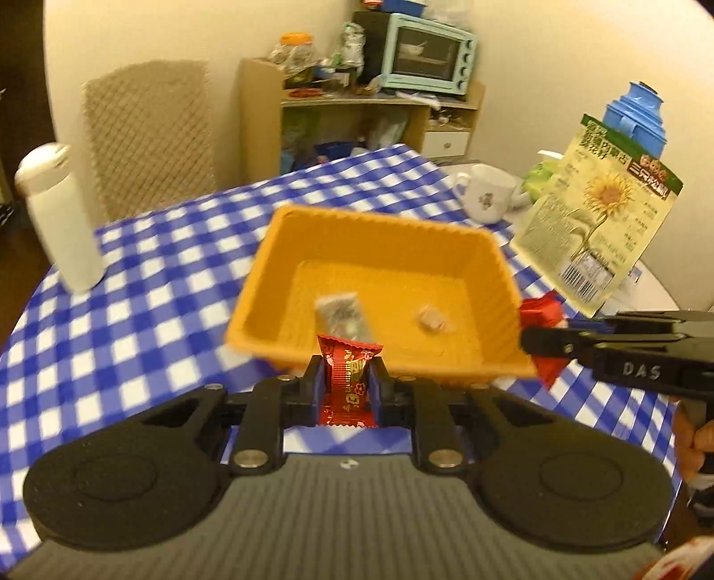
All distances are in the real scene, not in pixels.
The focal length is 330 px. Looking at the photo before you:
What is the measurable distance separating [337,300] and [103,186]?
1.000 meters

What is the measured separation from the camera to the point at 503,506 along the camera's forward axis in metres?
0.043

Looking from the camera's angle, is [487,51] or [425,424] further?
[487,51]

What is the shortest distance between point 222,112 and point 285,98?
1.314ft

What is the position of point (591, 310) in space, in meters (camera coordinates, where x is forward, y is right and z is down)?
(0.401, 0.365, 0.042)

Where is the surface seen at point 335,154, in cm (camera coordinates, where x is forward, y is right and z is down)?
(129.0, -5.3, -52.1)

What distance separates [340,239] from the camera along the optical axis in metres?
0.406

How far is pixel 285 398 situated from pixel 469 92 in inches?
60.20

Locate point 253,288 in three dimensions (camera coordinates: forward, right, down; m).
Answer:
(0.288, -0.085, 0.006)

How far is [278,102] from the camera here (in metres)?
0.832

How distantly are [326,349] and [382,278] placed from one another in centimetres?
26.7

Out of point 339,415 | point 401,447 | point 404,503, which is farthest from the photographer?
point 401,447

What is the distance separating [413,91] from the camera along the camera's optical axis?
3.703 feet

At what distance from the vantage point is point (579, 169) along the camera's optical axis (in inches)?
15.53

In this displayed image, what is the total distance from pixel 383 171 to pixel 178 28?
0.937m

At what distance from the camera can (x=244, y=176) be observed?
1286mm

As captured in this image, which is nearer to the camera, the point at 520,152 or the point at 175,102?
the point at 175,102

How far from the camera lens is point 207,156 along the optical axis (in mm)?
1030

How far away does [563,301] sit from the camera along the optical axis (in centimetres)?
42.6

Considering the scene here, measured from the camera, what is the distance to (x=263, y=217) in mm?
479

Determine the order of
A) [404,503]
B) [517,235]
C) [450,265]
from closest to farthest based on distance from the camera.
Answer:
[404,503] → [450,265] → [517,235]

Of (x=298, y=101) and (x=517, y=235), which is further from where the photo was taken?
(x=298, y=101)

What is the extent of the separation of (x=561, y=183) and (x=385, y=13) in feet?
3.097
